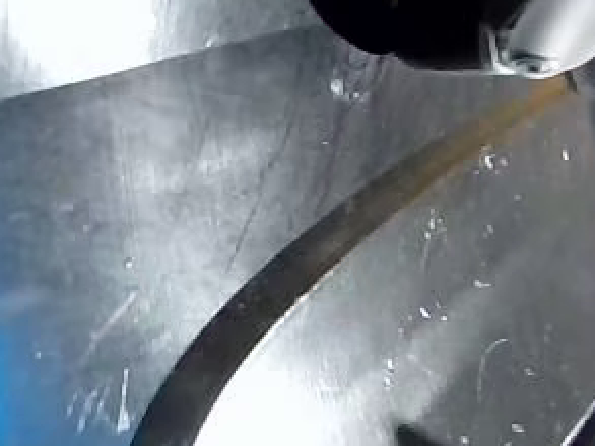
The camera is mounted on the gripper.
When pixel column 514, row 82 and pixel column 114, row 282 are compared by camera distance, the farther is pixel column 514, row 82.
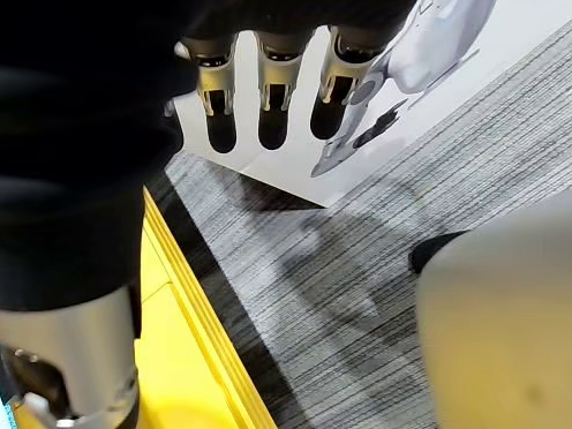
When pixel column 363, row 348 and pixel column 389, row 81 are compared by camera distance, the farther is pixel column 363, row 348.
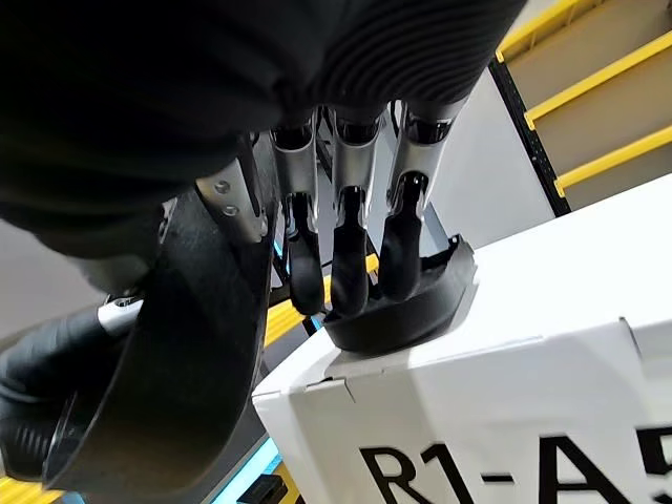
When pixel column 65, row 443 and pixel column 215, row 211 are compared by camera distance, the farther is pixel column 65, row 443.
